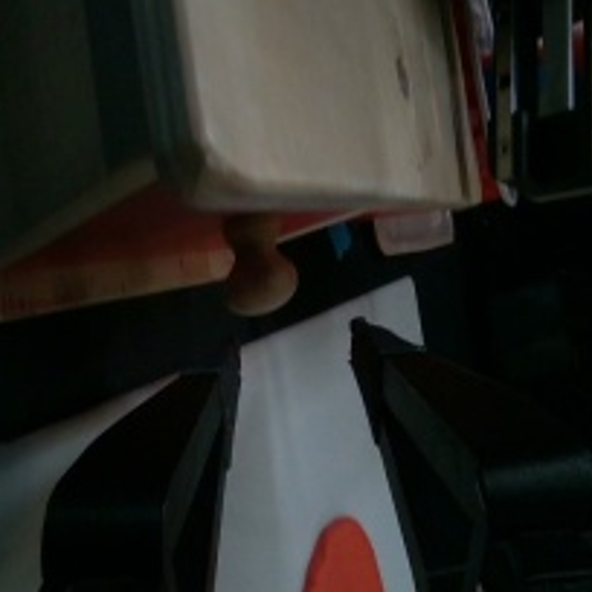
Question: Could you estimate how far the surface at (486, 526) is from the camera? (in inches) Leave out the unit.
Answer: 2.9

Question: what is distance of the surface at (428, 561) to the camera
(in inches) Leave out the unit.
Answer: 4.1

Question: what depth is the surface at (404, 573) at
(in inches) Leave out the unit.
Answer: 11.2

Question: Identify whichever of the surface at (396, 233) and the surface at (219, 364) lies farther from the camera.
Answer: surface at (396, 233)

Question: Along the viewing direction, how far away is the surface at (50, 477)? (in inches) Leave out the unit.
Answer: 5.2

